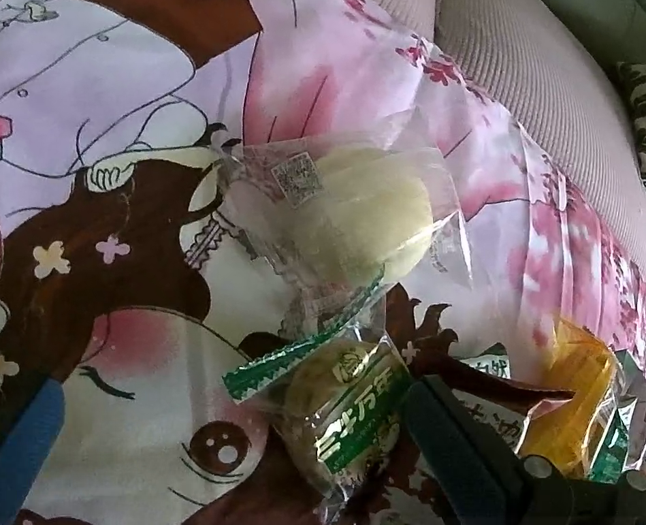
Q: Compared with point column 473, row 257, is point column 374, row 359 farther from the camera? (Y/N)
A: N
Q: camera to point column 73, row 353 distance pls
(in millimeters)
A: Approx. 111 mm
Q: Find the depth of point column 499, row 185. (in millimeters)
A: Approx. 254 mm
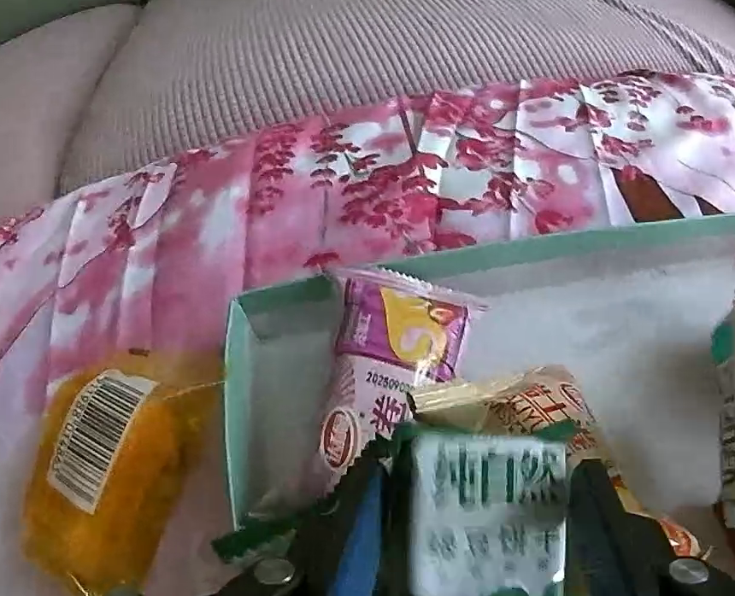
Q: Compared with point column 62, row 494, is point column 664, row 569 farther from the camera? (Y/N)
A: N
Q: camera to point column 76, row 213 distance pls
(in millimeters)
A: Approx. 305 mm
Q: Find the depth of point column 213, row 69. (in millimeters)
A: Approx. 394 mm
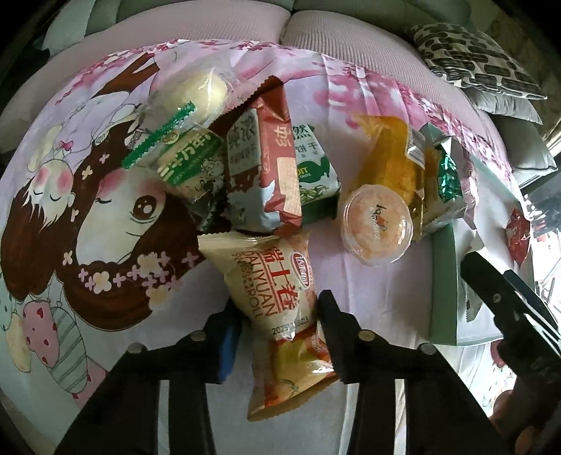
Q: Compared with point column 274, row 293, is point column 382, row 229 farther from the camera? (Y/N)
A: Y
Q: camera to point column 400, row 226 distance pls
(in millimeters)
A: Approx. 116 mm
Q: Find the depth of point column 381, row 141. (in millimeters)
A: Approx. 131 mm
